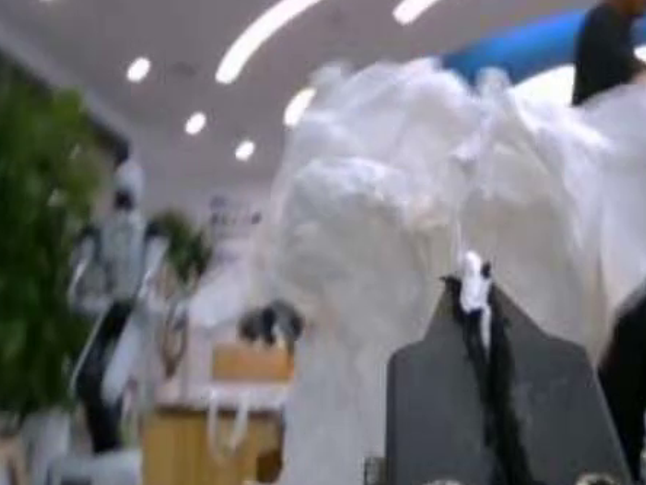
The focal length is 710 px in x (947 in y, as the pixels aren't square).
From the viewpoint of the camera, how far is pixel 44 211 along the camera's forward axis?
368.3 centimetres

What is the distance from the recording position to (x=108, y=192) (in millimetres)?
4121

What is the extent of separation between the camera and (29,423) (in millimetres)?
3609

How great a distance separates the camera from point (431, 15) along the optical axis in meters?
5.01

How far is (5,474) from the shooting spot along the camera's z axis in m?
2.28

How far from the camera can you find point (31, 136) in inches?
144.46

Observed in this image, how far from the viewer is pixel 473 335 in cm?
12.3
